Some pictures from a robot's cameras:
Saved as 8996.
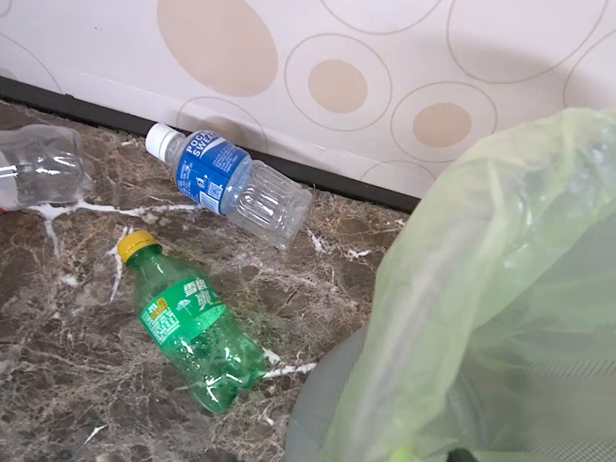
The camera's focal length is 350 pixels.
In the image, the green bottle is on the left.
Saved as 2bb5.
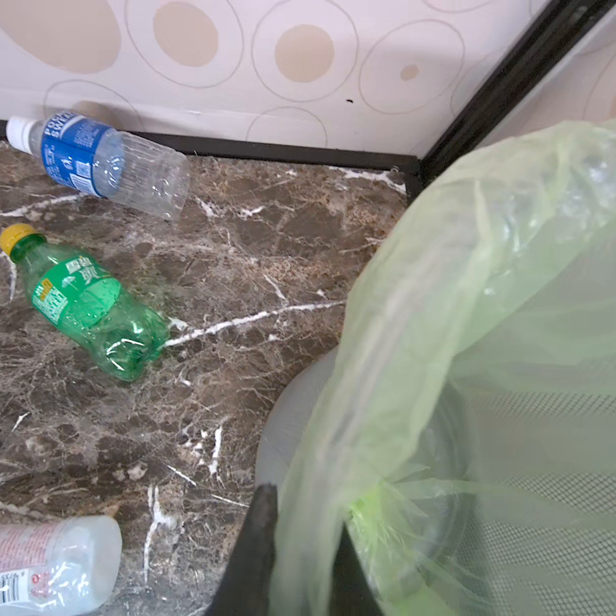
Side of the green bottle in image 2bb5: left.
